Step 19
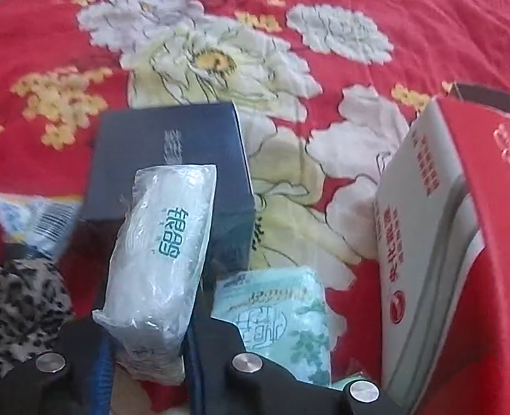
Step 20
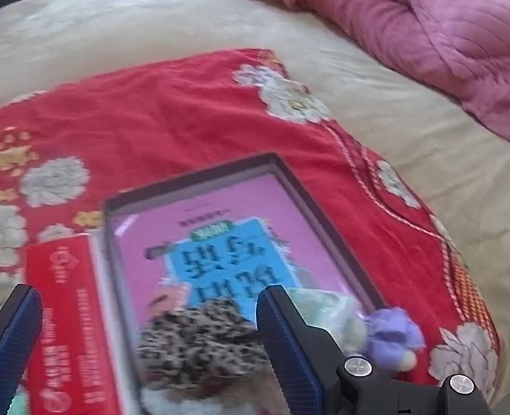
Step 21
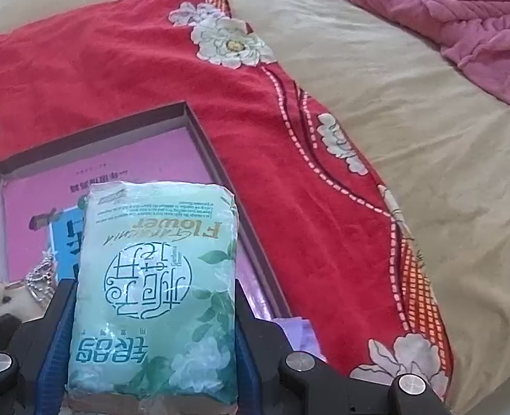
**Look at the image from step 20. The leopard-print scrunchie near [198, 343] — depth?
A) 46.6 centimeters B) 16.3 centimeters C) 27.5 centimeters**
C

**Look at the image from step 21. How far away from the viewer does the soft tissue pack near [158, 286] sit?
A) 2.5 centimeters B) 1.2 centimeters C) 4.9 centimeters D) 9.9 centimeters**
D

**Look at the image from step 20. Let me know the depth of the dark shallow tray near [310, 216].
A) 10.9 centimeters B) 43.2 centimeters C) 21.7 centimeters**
B

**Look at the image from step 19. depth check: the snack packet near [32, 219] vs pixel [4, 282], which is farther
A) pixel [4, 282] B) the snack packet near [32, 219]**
B

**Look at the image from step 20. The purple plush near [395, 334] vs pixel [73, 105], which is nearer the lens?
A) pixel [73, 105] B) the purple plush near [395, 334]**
B

